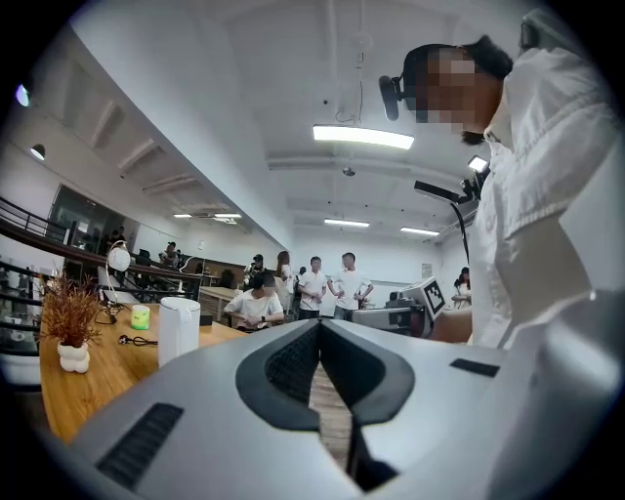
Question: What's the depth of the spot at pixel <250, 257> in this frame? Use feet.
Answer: about 18.3 feet

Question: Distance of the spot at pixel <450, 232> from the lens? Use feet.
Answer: about 14.1 feet

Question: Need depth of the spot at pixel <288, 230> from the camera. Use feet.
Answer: about 16.1 feet

